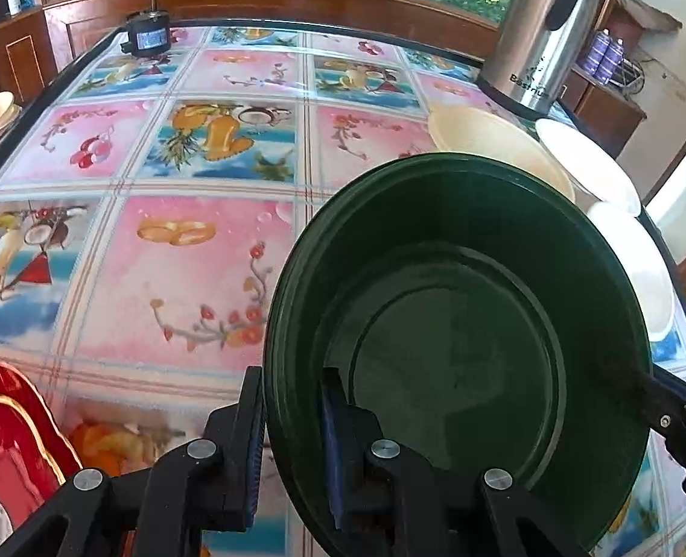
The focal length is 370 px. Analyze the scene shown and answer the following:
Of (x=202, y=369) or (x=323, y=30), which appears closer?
(x=202, y=369)

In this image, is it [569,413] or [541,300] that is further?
[541,300]

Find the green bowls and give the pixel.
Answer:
(457, 355)

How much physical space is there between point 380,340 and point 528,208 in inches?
3.73

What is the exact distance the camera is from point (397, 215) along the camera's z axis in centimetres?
15.5

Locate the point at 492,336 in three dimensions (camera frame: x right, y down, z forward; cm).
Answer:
(7.5, 2.8, 17.3)

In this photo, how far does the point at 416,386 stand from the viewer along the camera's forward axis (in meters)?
0.16

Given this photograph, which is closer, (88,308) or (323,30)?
(88,308)

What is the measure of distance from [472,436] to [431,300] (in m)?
0.07

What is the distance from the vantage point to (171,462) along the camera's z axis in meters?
0.07

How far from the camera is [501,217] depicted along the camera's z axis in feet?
0.55

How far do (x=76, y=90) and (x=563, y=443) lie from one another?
54.4cm

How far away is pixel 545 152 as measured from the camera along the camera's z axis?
1.023 feet

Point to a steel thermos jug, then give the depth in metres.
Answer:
[544, 23], 0.351 metres

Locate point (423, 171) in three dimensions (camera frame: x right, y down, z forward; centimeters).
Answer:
(3.4, -4.4, 14.7)

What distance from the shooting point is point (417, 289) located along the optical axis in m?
0.17

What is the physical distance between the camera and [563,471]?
139 mm

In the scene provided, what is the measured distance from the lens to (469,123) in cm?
31.9

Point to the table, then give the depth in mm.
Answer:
(186,272), 211 mm

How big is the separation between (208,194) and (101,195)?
85 mm
